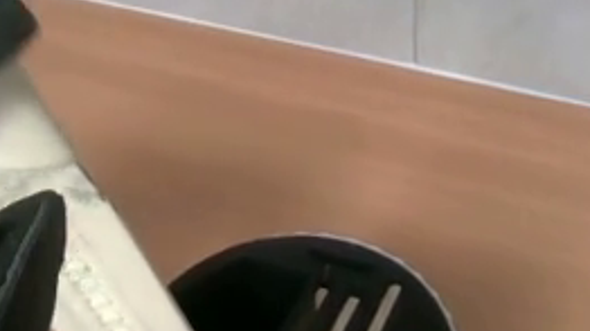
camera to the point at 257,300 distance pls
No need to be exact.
35 centimeters
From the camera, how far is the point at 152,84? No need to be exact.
76 centimeters
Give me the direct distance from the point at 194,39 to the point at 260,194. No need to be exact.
25 centimeters
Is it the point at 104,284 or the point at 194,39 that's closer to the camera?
the point at 104,284
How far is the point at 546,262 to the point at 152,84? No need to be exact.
43 centimeters
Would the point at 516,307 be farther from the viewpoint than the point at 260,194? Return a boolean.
false
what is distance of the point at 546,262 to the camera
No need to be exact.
53 centimeters
